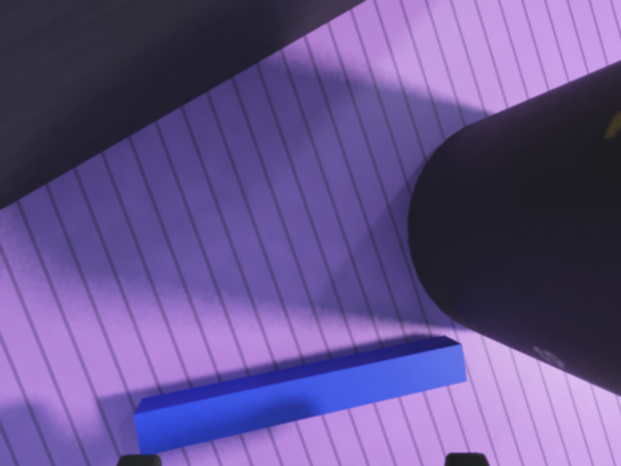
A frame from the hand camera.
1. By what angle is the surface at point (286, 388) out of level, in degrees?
0°.
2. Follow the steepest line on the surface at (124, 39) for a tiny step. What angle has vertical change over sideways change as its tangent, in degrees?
90°.
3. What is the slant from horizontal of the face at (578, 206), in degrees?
90°.
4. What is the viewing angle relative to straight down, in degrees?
10°.
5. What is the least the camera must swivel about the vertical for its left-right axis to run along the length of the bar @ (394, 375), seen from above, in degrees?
9°.
